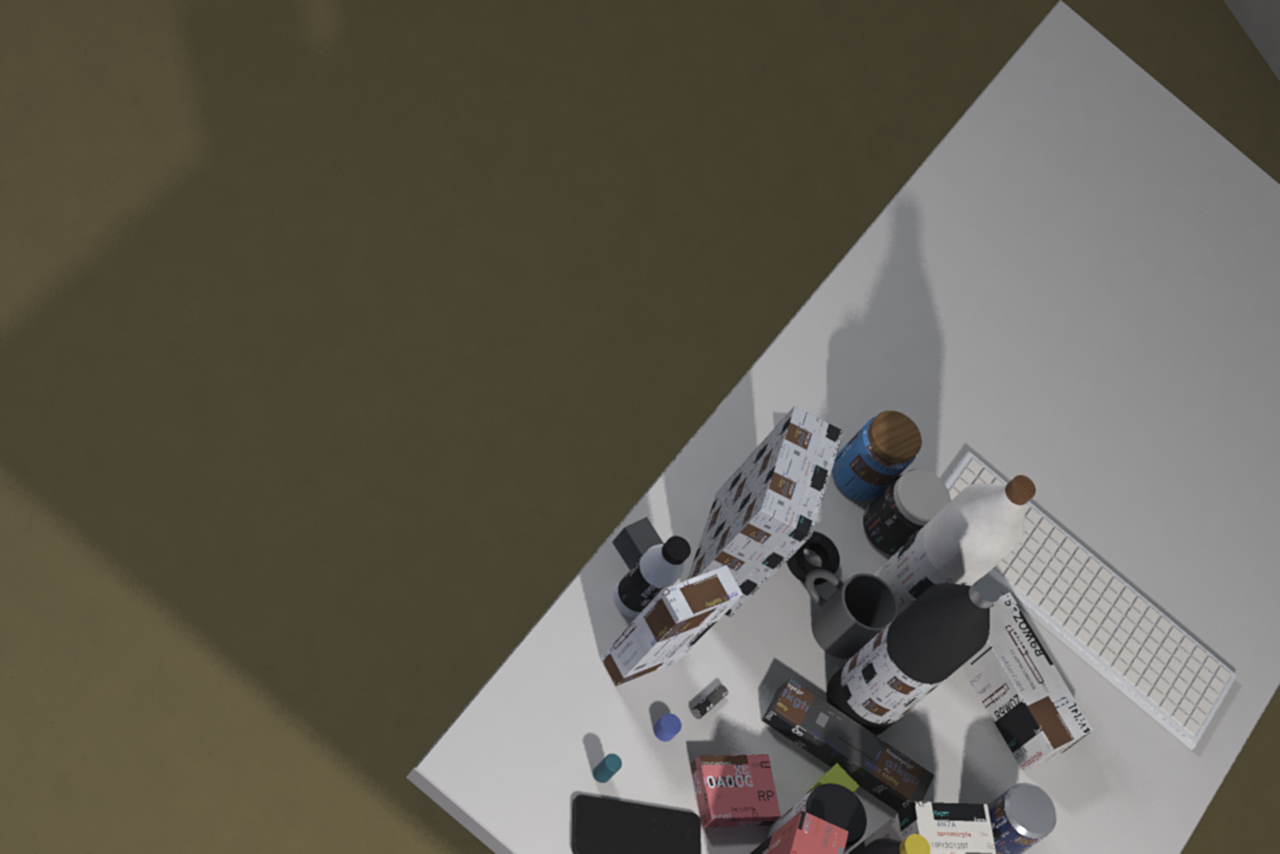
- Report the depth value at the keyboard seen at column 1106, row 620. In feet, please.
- 11.5 ft
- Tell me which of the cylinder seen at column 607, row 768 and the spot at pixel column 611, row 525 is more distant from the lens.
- The spot at pixel column 611, row 525
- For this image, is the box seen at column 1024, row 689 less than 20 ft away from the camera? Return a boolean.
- True
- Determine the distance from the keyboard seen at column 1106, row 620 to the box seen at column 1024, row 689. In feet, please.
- 0.7 ft
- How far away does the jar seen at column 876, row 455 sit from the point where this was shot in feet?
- 11.1 ft
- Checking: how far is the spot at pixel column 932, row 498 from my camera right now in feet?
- 11.1 ft
